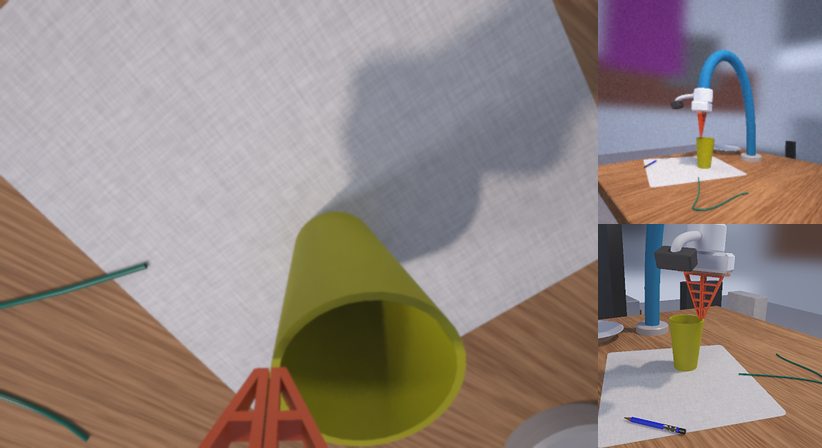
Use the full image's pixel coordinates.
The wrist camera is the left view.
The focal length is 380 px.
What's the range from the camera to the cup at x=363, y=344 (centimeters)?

18.2 centimeters from the camera.

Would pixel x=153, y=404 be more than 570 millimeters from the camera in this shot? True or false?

false

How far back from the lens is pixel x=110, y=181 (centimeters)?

The camera is 20.5 centimeters from pixel x=110, y=181.

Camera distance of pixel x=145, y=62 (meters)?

0.184 meters, roughly.

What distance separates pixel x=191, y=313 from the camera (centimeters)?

Maybe 23.7 centimeters.

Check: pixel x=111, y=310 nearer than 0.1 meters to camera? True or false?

false

